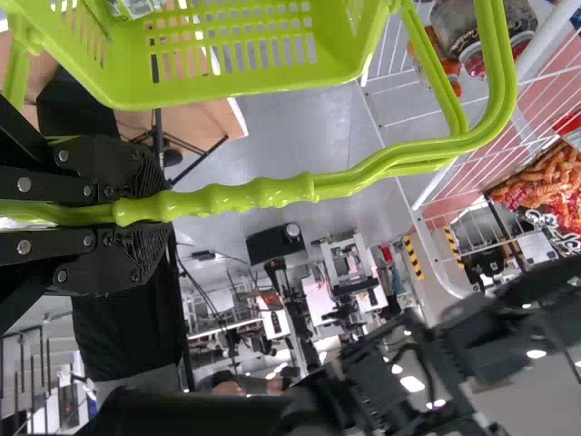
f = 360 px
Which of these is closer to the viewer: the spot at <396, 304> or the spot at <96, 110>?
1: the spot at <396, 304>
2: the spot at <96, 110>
2
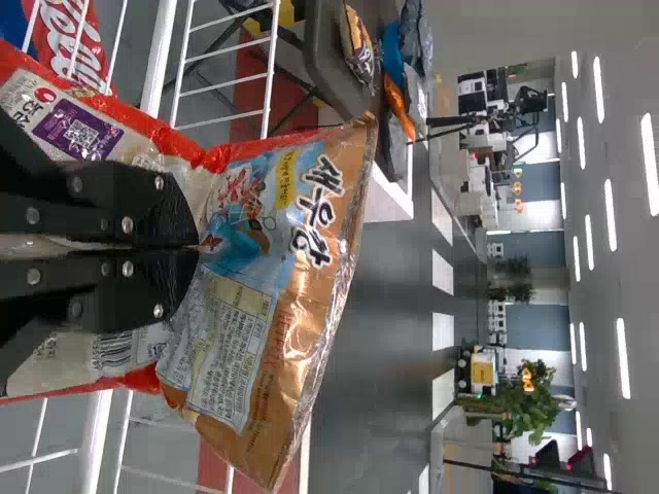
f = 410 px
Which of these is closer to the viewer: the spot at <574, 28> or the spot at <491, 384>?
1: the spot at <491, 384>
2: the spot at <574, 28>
2
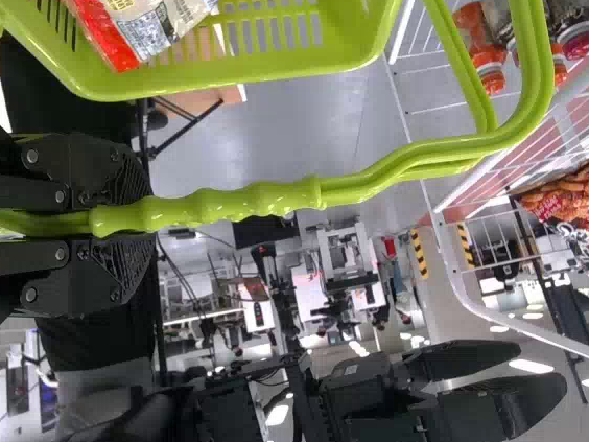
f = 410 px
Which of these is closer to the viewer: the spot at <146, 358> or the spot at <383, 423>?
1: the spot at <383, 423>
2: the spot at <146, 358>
1
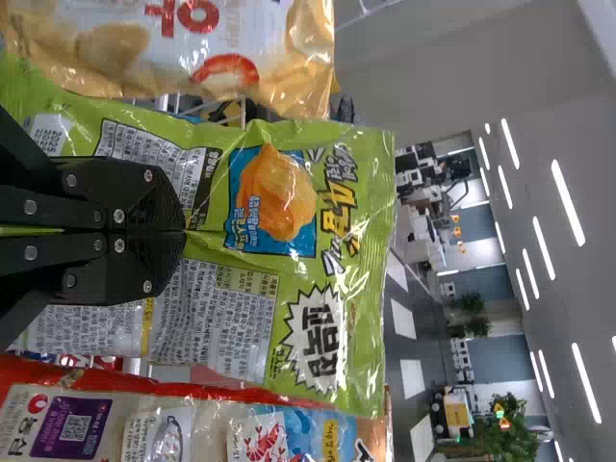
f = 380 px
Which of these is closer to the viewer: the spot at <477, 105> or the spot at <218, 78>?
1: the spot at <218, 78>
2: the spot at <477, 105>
1
